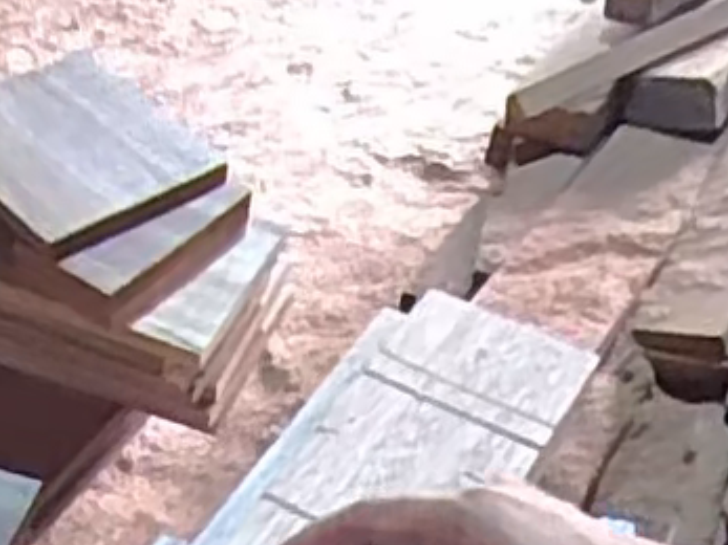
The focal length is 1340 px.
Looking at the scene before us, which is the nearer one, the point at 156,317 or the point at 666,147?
the point at 156,317

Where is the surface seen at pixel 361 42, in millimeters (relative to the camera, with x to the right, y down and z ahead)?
(-7, -403, 2392)

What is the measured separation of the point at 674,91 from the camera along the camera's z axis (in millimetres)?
1679

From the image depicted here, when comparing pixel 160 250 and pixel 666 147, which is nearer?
pixel 160 250

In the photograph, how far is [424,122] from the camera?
87.54 inches

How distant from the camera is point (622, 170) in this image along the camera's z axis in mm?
1649

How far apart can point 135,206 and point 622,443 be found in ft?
3.188

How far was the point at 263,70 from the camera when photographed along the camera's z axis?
231.3cm

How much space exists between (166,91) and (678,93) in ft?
3.150

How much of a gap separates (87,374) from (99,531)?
36.21 inches

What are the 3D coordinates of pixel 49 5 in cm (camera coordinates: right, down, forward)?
(-56.5, -48.1, 238.0)

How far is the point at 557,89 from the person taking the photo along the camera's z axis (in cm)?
166.8

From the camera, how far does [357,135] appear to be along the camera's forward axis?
2.202 meters

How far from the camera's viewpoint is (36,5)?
2.374 m

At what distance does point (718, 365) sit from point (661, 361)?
0.058 metres

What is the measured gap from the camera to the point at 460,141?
220.5 cm

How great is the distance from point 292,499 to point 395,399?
0.285 ft

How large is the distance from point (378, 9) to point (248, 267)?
1844 mm

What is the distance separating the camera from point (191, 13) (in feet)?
7.982

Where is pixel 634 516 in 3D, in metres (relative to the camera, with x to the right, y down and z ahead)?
(0.284, 0.259, 1.445)
